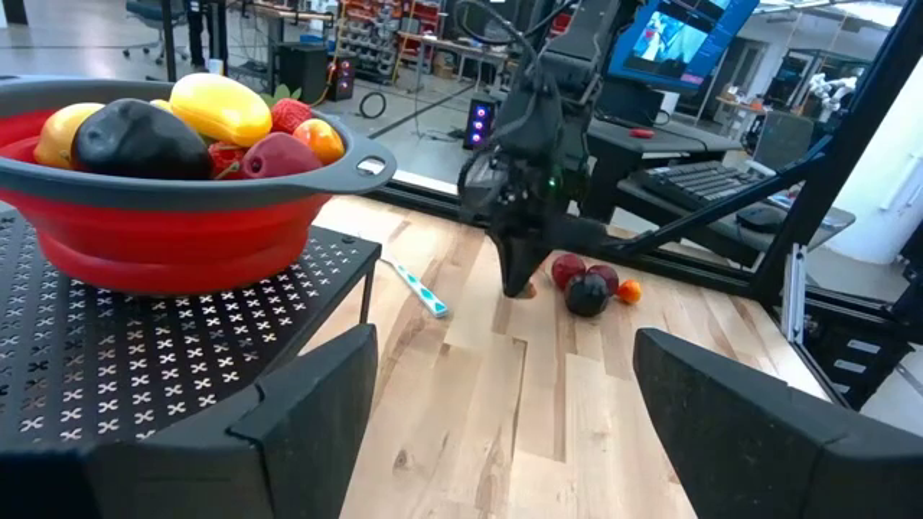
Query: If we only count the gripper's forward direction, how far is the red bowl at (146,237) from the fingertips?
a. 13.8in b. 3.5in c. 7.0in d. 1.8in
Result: b. 3.5in
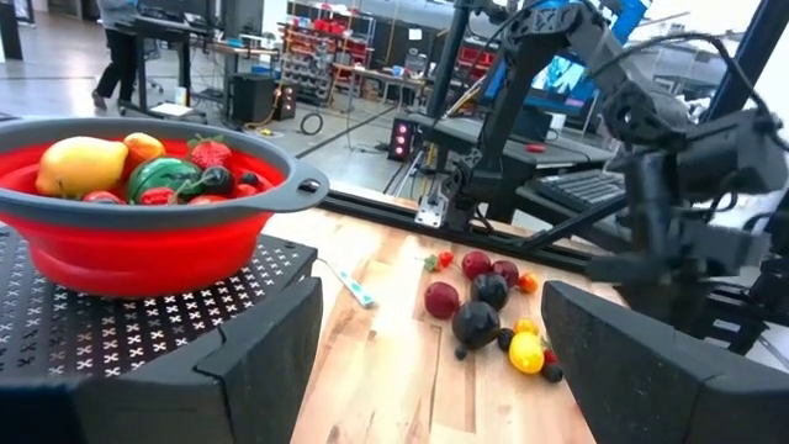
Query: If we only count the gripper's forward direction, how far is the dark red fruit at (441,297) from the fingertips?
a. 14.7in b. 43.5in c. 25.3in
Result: a. 14.7in
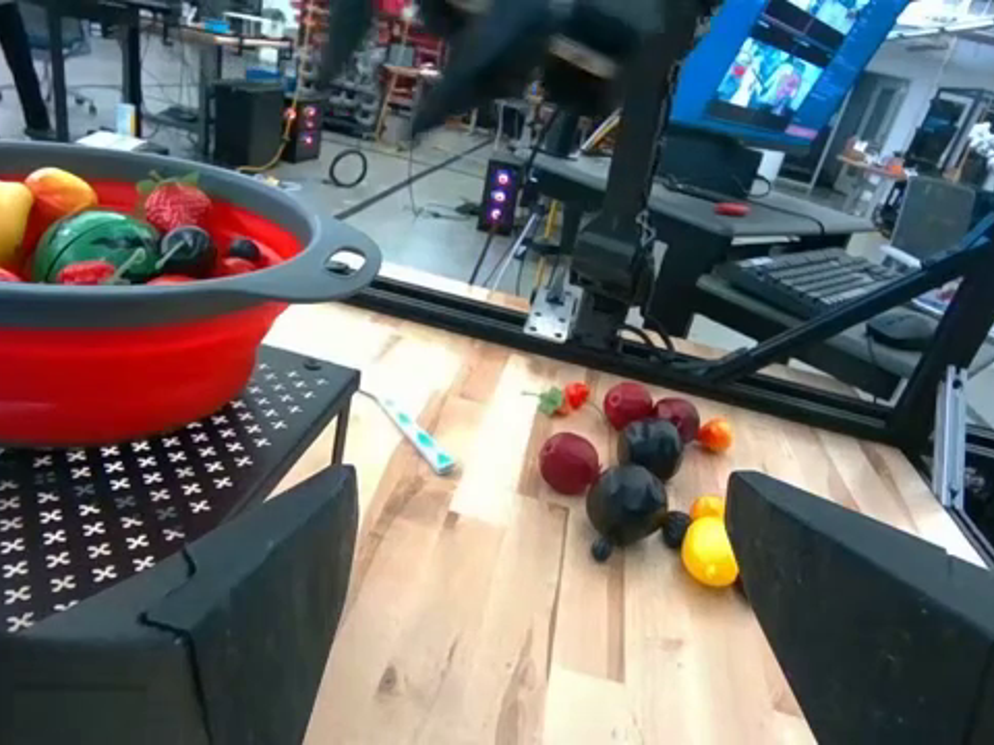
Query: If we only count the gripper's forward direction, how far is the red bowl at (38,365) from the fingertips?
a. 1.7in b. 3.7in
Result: b. 3.7in
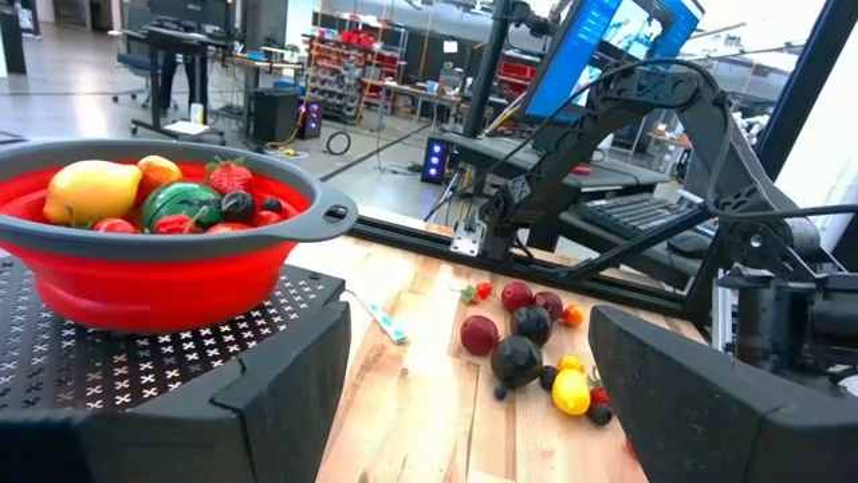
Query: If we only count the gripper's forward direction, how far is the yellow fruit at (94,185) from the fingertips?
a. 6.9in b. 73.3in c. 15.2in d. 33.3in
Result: a. 6.9in
